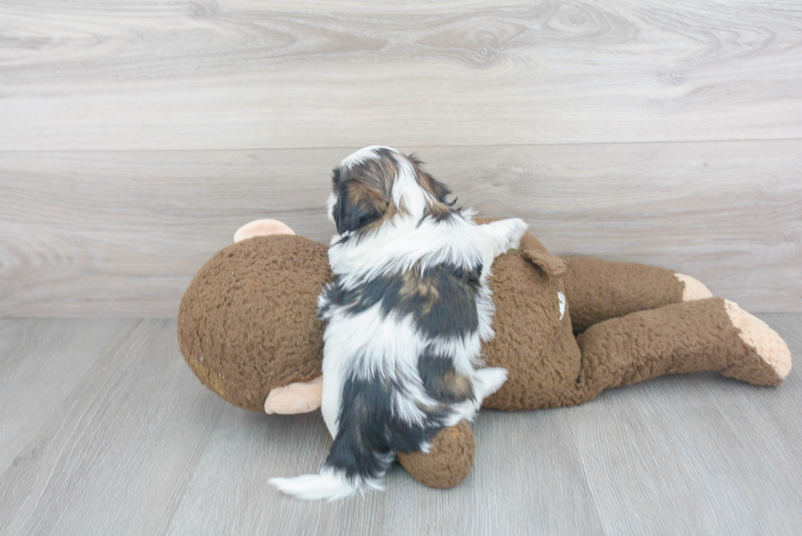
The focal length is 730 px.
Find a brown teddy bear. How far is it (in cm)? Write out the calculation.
Position in the image: (530, 326)
Opposite edges: (178, 326), (784, 343)
Size in pixels = sqrt((784 - 178)^2 + (343 - 326)^2) = 606 px
Physical size ≈ 50.8 cm
Depth = focal length * physical size / size in pixels = 730 * 50.8 / 606 = 61.2 cm
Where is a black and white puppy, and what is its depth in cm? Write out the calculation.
Position in the image: (400, 317)
Opposite edges: (373, 487), (420, 163)
Size in pixels = sqrt((420 - 373)^2 + (487 - 163)^2) = 327 px
Physical size ≈ 24.6 cm
Depth = focal length * physical size / size in pixels = 730 * 24.6 / 327 = 54.9 cm
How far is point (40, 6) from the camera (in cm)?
70.1
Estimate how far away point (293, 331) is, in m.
0.574
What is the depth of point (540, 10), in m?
0.673
